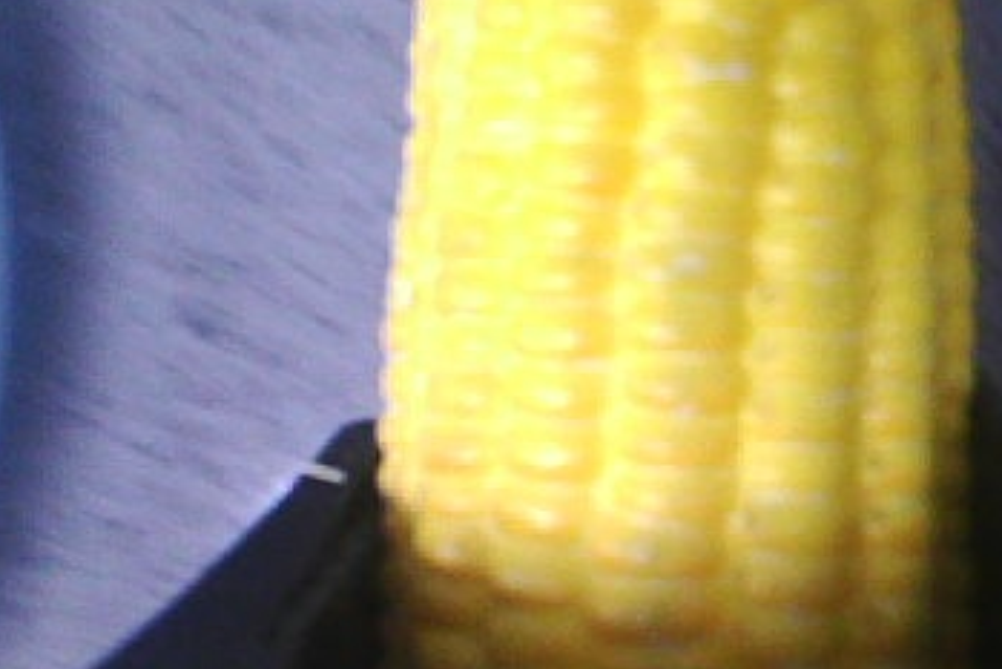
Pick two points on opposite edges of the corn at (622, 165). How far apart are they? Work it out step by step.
True size ≈ 4.3 cm
Endpoints: (405, 164), (965, 169)
Apparent size = sqrt((965 - 405)^2 + (169 - 164)^2) = 560 px
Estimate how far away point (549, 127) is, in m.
0.10
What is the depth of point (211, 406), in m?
0.18
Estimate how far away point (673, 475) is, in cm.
9.3
